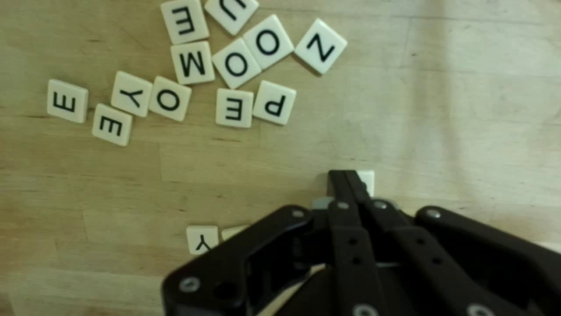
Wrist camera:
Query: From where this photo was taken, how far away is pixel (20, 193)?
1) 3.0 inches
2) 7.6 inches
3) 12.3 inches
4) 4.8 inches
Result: 2
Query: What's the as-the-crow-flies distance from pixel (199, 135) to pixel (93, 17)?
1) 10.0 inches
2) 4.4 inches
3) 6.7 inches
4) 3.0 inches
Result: 4
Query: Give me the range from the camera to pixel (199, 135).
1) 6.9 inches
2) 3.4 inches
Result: 1
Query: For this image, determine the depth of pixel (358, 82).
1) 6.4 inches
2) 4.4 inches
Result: 1
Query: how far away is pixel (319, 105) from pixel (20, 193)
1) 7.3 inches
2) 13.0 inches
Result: 1
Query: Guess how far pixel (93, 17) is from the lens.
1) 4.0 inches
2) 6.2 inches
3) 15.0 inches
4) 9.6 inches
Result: 2
